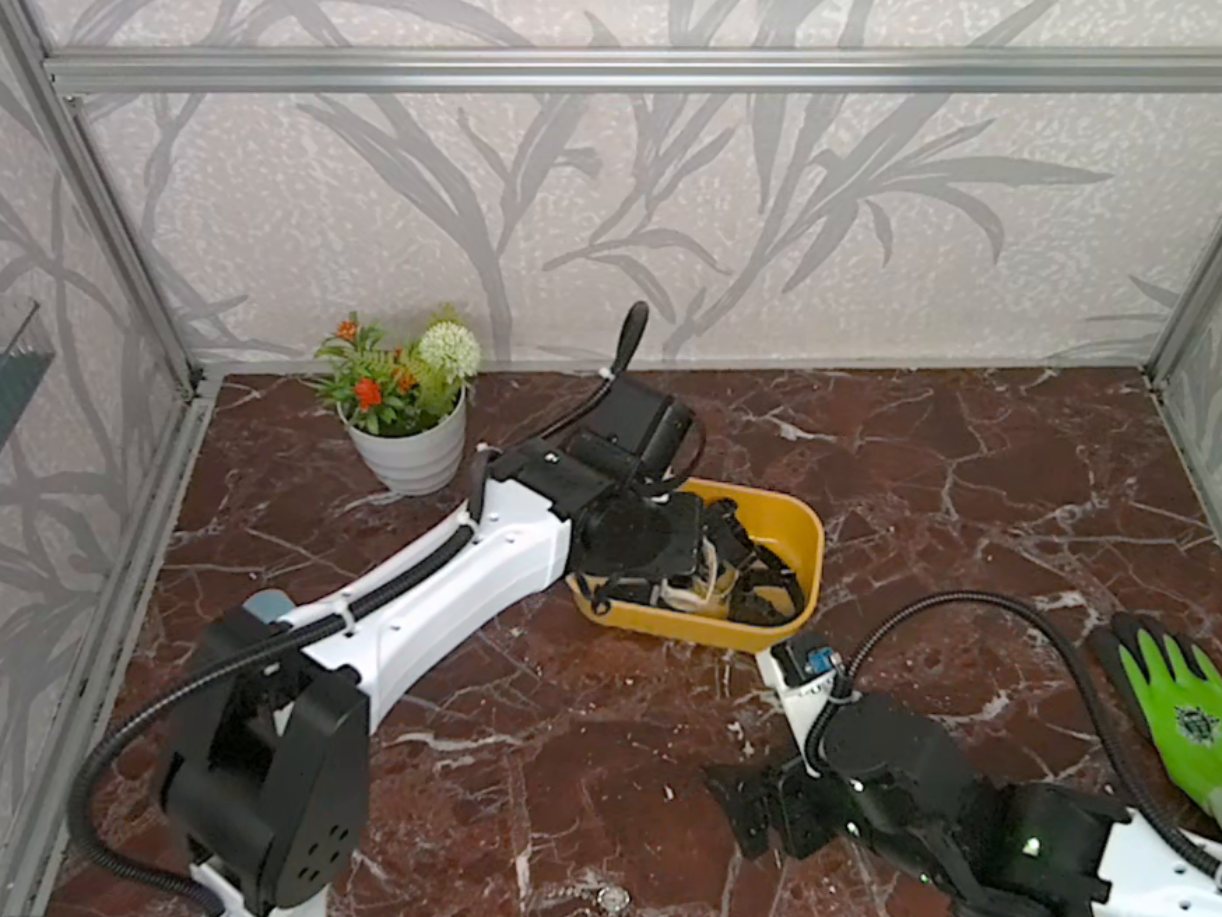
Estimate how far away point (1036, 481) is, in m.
1.129
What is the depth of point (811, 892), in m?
0.849
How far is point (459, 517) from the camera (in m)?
0.601
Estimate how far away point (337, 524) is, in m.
1.094
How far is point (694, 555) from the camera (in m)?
0.790
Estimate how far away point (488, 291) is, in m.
1.194
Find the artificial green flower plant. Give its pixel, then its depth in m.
(385, 387), 1.005 m
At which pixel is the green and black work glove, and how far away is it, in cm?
(1196, 721), 92.3 cm
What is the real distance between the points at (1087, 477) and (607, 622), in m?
0.559
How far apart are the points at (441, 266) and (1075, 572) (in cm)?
75.6
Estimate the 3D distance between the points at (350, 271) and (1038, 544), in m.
0.808
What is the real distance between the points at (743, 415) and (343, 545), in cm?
46.6
